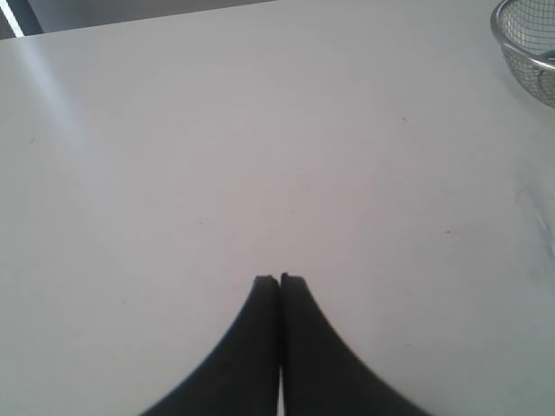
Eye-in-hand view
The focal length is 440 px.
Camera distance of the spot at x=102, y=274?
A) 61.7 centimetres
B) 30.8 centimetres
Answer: B
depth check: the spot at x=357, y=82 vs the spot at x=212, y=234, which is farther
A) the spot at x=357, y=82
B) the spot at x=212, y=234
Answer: A
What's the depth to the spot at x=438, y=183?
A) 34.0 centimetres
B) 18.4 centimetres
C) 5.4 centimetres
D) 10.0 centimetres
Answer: A
